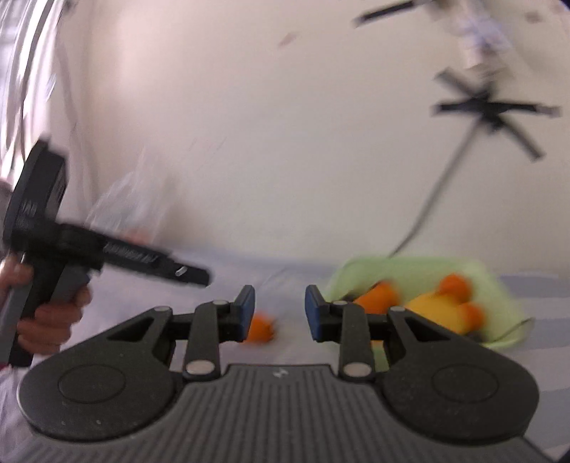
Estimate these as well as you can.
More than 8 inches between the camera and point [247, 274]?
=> Yes.
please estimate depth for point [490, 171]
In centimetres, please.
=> 30.8 centimetres or so.
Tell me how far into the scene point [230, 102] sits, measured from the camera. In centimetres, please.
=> Looks like 46.4 centimetres.
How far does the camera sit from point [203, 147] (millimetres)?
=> The camera is 519 millimetres from point [203, 147].
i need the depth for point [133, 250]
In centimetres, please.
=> 16.7 centimetres, roughly.
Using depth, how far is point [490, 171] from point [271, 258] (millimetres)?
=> 412 millimetres
